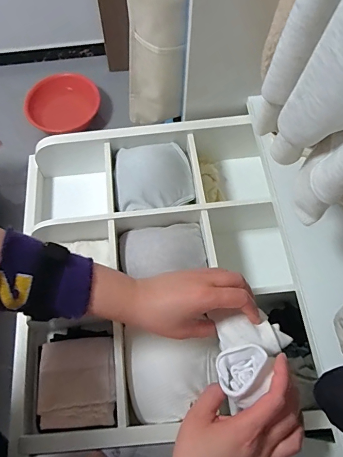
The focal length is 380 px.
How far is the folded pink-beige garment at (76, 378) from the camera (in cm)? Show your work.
Edges: (76, 338), (76, 428)
Physical size ≈ 12.1 cm
Apparent size = 428 - 338 = 90 px
Distance from the camera = focal length · physical size / apparent size = 380 · 12.1 / 90 = 51.1 cm
